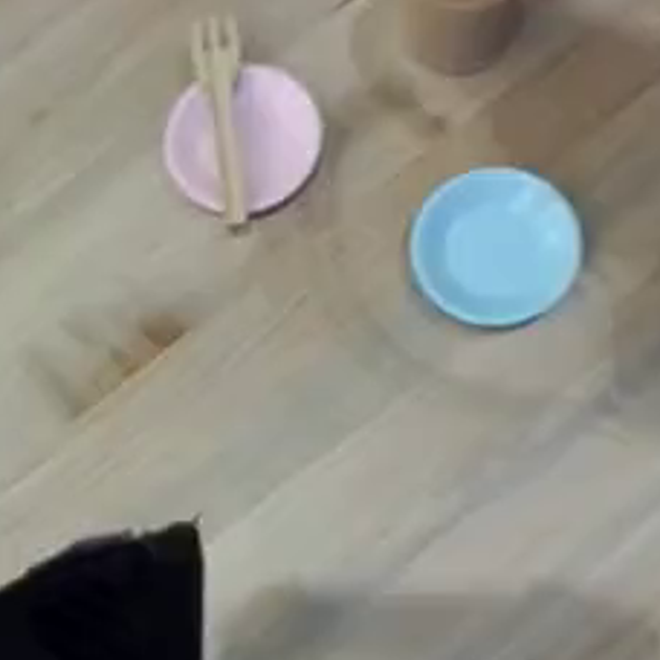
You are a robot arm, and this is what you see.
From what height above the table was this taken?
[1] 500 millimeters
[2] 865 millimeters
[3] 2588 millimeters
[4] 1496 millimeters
[1] 500 millimeters
